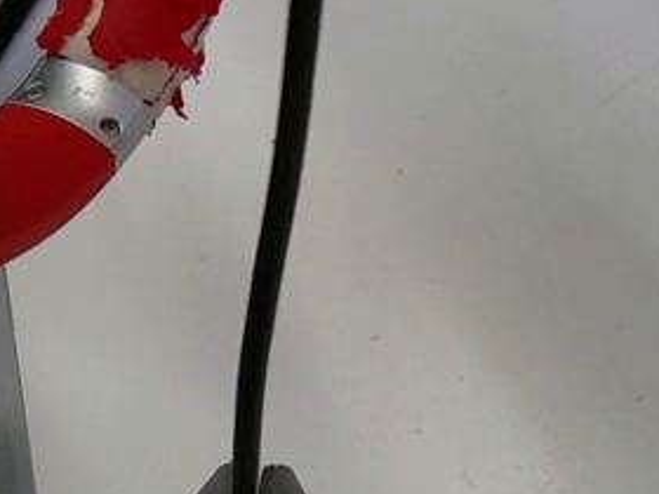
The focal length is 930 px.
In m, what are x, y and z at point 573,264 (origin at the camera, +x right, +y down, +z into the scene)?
(0.122, 0.010, 0.472)

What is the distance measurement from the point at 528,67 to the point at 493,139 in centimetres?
6.5

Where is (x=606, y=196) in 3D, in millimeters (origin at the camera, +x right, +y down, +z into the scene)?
(145, -25, 497)

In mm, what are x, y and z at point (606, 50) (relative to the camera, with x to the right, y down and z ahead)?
(165, -115, 581)

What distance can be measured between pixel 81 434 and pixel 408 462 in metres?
0.199

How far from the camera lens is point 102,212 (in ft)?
2.147

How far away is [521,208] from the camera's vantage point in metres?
0.513

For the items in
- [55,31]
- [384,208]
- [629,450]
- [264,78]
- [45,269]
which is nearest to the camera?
[55,31]

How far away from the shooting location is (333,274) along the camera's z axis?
0.529 metres

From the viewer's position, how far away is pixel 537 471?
396mm

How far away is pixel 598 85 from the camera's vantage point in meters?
0.560

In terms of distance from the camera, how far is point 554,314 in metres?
0.454

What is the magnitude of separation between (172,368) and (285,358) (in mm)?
71

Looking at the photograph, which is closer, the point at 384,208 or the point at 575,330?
the point at 575,330

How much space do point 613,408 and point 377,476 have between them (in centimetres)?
11.0

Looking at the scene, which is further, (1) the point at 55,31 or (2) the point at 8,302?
(2) the point at 8,302

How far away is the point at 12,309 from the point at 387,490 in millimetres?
321

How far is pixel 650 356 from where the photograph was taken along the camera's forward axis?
418 mm

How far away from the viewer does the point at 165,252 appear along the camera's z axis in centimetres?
59.7

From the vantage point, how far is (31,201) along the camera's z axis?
15.8cm

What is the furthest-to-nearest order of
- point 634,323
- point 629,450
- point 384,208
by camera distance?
1. point 384,208
2. point 634,323
3. point 629,450

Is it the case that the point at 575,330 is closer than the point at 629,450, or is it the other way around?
the point at 629,450

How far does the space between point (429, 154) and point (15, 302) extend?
29.2cm
